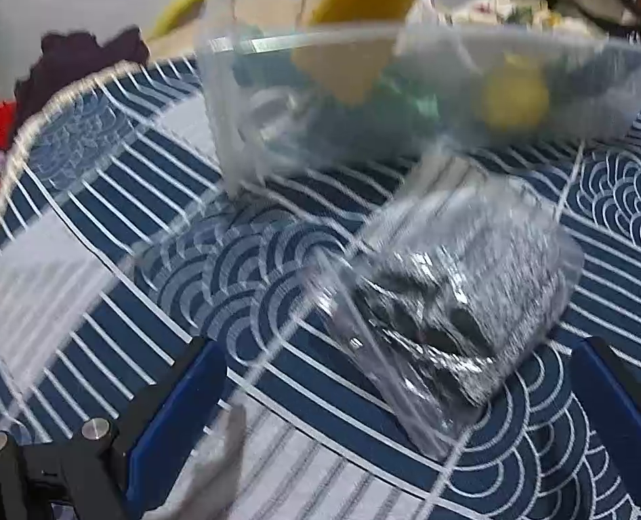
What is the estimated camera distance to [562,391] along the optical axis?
0.432ft

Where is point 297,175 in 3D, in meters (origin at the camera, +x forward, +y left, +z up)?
(0.194, 0.012, 0.040)

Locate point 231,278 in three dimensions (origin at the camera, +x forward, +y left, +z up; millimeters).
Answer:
(167, 36, -8)

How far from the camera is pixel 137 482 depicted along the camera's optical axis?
0.216 ft

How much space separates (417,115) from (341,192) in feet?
0.162

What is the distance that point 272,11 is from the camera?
26.2 cm

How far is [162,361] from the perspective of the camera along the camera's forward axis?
147 millimetres

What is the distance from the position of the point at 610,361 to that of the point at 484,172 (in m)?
0.128

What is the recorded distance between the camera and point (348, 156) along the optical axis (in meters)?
0.190

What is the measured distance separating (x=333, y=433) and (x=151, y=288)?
93 millimetres

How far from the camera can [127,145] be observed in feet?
0.707

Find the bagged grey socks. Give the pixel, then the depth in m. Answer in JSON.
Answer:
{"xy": [459, 286], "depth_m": 0.132}

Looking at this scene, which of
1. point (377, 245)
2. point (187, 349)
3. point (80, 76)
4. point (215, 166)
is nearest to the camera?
point (187, 349)

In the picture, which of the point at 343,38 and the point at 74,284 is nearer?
the point at 343,38

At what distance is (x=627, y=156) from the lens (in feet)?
0.653

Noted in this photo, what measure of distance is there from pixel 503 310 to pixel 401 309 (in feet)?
0.112

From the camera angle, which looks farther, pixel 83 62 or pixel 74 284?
pixel 83 62

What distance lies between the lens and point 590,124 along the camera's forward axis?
0.645 ft
